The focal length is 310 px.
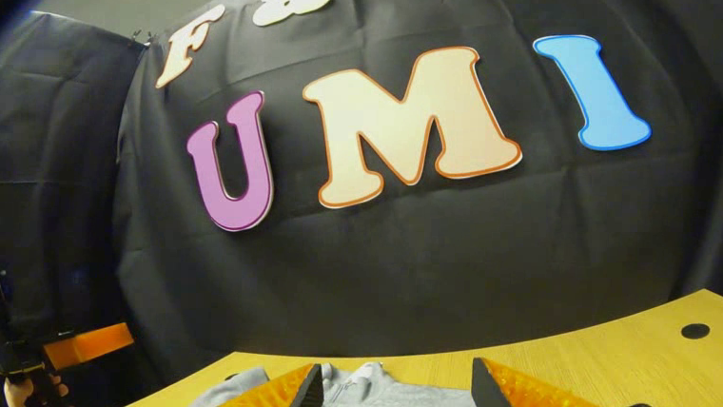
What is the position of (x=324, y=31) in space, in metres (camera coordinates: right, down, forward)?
(-0.097, -0.456, 0.603)

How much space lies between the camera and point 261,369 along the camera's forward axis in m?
0.44

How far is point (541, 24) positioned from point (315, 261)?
30.03 inches

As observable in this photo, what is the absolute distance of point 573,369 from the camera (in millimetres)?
301

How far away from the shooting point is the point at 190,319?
708 millimetres

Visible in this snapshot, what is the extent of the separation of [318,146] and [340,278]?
28.4 cm

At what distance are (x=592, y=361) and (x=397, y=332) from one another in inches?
14.25

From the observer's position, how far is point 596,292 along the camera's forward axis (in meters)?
0.41

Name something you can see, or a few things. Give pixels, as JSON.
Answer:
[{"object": "yellow wooden table", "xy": [641, 367]}]

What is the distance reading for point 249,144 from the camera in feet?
2.00

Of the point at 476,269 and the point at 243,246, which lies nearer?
the point at 476,269

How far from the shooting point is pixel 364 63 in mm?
569

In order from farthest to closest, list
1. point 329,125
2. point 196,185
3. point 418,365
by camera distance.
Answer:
point 196,185, point 329,125, point 418,365

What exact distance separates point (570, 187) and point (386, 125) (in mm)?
347

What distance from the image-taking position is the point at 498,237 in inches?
18.56

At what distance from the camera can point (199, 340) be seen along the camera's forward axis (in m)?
0.70

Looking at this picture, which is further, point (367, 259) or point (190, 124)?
point (190, 124)

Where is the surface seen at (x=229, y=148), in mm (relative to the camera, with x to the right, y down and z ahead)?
(-301, -146, 643)
